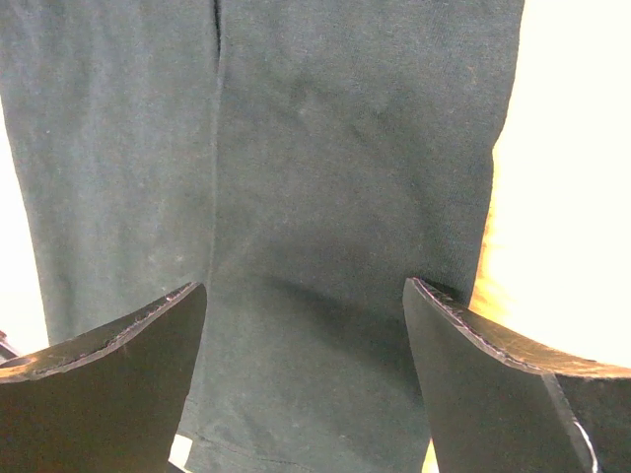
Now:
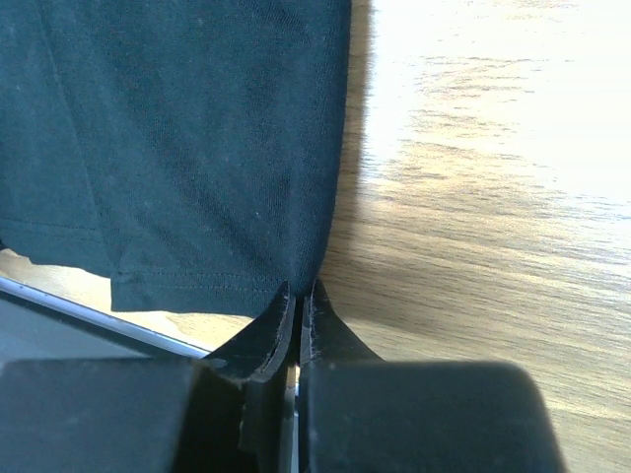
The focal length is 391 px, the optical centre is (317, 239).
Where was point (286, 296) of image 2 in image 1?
on the gripper
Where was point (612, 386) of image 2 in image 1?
out of view
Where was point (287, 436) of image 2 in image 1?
on the gripper
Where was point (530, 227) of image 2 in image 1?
out of view
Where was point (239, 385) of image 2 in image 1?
on the gripper
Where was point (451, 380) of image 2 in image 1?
on the gripper
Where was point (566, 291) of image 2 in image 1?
out of view
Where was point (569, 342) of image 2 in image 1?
out of view
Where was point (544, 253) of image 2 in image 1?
out of view
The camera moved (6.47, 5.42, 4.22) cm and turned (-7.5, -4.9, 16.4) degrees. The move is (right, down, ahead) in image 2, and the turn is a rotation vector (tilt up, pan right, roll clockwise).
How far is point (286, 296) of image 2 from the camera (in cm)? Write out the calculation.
Match in image 1: it moves with the camera, so can't triangulate
Estimated depth ~ 12.3 cm
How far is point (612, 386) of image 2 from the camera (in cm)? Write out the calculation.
Match in image 1: out of view, so can't triangulate
Estimated depth ~ 12.0 cm
